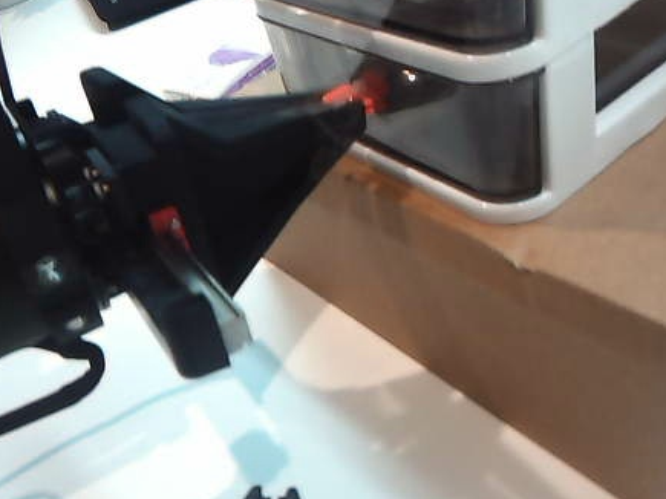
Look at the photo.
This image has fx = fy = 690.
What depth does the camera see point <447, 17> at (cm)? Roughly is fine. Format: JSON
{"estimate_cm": 19}
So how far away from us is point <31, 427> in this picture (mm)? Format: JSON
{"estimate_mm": 325}
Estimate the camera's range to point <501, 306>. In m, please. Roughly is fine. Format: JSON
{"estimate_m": 0.23}
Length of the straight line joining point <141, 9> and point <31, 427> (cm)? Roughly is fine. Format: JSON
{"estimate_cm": 52}
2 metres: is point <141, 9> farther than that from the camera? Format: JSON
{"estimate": false}
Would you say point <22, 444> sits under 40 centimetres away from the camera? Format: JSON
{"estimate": true}
